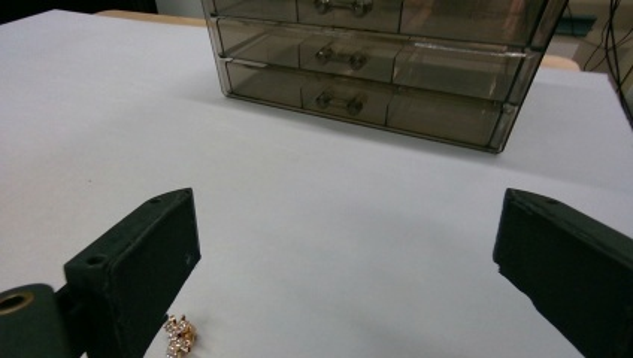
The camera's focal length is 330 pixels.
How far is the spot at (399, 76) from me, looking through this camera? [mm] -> 216 mm or so.
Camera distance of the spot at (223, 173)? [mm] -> About 217 mm.
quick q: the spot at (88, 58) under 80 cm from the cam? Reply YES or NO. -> YES
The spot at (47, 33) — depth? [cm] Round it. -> Approximately 47 cm.
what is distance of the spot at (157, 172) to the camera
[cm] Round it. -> Roughly 22 cm from the viewpoint.
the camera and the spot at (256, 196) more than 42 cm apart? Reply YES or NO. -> NO
